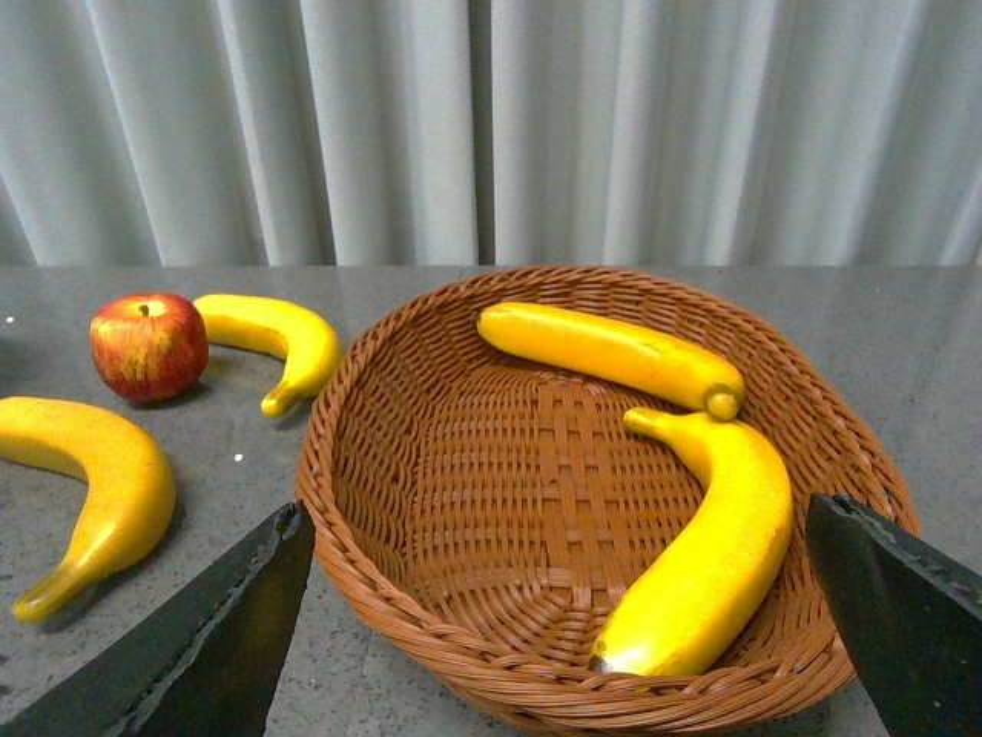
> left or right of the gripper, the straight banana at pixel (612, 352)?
Right
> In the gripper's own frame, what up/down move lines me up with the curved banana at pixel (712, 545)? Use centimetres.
Down by 10.9 cm
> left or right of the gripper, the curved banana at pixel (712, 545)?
Right
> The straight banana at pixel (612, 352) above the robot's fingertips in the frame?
Yes
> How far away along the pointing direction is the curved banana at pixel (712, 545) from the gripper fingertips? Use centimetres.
Approx. 10.0 cm
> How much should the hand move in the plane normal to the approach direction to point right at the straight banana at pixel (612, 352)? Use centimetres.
Right by 6.7 cm; down by 11.0 cm
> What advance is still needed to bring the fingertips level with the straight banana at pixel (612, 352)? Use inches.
Approx. 10.4 in
